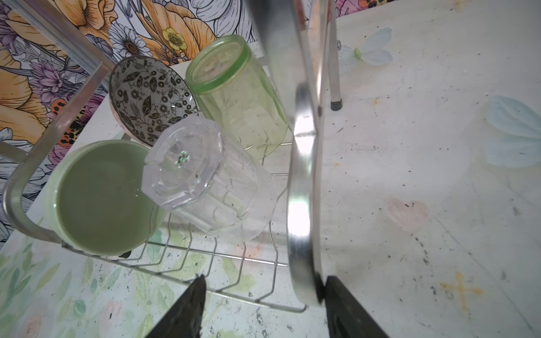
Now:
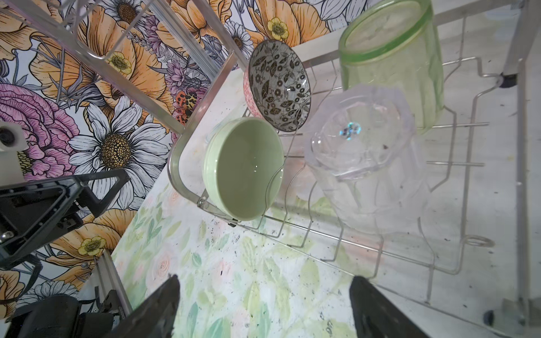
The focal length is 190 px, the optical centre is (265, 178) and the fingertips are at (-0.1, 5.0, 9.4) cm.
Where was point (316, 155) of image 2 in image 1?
[154, 183]
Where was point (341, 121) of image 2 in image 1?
[176, 149]
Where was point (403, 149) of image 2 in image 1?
[213, 175]
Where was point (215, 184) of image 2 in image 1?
[58, 222]
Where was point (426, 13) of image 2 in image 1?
[241, 55]
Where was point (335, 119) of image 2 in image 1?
[173, 147]
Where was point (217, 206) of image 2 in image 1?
[72, 245]
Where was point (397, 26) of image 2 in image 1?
[227, 63]
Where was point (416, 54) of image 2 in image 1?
[252, 86]
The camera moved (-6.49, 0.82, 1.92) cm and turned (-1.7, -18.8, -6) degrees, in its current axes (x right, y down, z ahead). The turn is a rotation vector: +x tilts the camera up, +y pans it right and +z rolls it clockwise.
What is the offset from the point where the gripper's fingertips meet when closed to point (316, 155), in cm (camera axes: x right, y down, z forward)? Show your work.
Match in image 1: (154, 183)
Lens distortion: small
With the camera's turn undone = (154, 183) rotated by (1.7, 18.8, 6) degrees = (227, 170)
Disparity in x = 227 - 316 = -89 px
Pixels from centre = 227 - 265 = -38 px
Depth = (focal length * move right - pixels from centre * move ahead) / disparity = (190 * (-6.49) - (-38) * 1.92) / (-89) = (-1233.1 - (-72.96)) / (-89) = -1160.14 / (-89) = 13.0 cm
Right of the camera = (x - centre x) * depth / focal length = (316 - 265) * 13.0 / 190 = 3.5 cm
Down from the camera = (y - centre y) * depth / focal length = (155 - 178) * 13.0 / 190 = -1.6 cm
From the fingertips = (right, down, depth) - fingertips = (3.5, -1.6, 13.0) - (-0.1, 5.0, 9.4) = (3.6, -6.6, 3.6) cm
Between the fingers? no
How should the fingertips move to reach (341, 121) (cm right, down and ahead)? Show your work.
Match in image 1: (176, 149)
Lens distortion: small
With the camera's turn undone = (176, 149) rotated by (1.7, 18.8, 6) degrees = (247, 141)
Disparity in x = 247 - 341 = -94 px
Pixels from centre = 247 - 265 = -18 px
Depth = (focal length * move right - pixels from centre * move ahead) / disparity = (190 * (-6.49) - (-18) * 1.92) / (-94) = (-1233.1 - (-34.56)) / (-94) = -1198.54 / (-94) = 12.8 cm
Right of the camera: about 5.1 cm
Down from the camera: about -3.6 cm
From the fingertips = (right, down, depth) - fingertips = (5.1, -3.6, 12.8) - (-0.1, 5.0, 9.4) = (5.2, -8.6, 3.4) cm
Between the fingers? no
